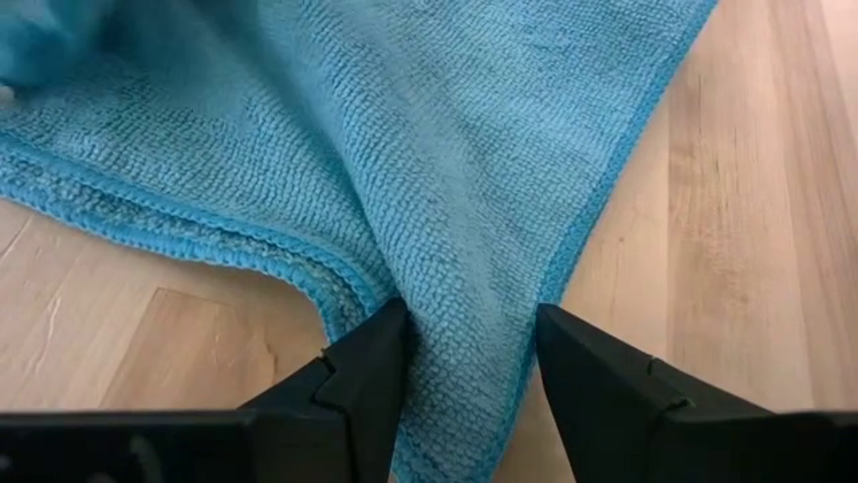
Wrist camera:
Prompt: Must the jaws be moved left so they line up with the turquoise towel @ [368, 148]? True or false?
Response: True.

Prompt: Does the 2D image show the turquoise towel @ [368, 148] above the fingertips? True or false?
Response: True.

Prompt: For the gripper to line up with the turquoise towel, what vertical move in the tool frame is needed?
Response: Jog 1.6 in up.

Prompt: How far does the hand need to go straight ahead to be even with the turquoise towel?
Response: I'd say 0.4 in.

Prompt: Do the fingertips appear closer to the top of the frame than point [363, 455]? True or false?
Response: True.

